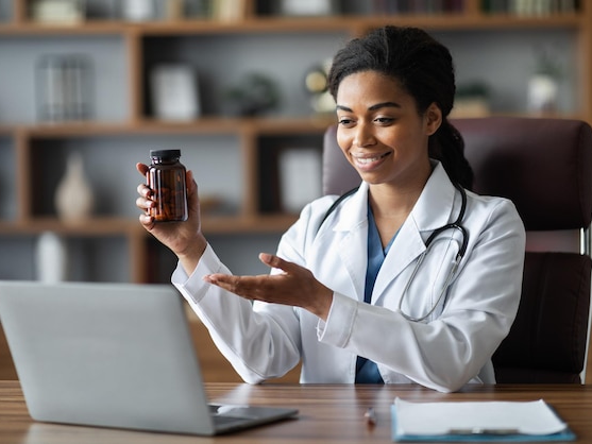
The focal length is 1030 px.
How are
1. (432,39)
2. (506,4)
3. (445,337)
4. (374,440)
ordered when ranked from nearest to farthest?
(374,440) → (445,337) → (432,39) → (506,4)

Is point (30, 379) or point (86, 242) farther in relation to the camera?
point (86, 242)

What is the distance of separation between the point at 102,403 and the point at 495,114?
3.30 m

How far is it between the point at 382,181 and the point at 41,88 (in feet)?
9.40

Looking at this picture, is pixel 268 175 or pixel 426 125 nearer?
pixel 426 125

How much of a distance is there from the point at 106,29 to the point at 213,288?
8.82 feet

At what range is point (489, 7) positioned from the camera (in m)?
4.33

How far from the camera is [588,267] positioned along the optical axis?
2.16m

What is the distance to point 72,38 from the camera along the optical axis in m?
4.55

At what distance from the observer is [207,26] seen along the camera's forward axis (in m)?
4.28

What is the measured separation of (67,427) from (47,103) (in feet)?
10.5

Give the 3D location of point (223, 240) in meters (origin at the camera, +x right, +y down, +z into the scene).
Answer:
(-0.32, 0.08, 4.59)

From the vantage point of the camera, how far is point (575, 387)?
5.62 feet

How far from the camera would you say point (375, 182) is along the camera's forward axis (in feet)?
6.67

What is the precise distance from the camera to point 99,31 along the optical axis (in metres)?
4.33

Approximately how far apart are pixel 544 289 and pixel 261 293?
0.79 metres

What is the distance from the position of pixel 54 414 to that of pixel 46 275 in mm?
3038

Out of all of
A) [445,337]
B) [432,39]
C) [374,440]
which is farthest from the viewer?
[432,39]

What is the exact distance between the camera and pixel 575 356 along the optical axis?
210cm

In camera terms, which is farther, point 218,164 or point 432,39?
point 218,164

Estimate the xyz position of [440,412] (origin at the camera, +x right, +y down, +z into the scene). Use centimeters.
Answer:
(21, 27, 147)

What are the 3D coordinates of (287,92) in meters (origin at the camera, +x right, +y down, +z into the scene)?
(-0.04, -0.57, 4.54)

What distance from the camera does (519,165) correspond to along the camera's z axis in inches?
85.2
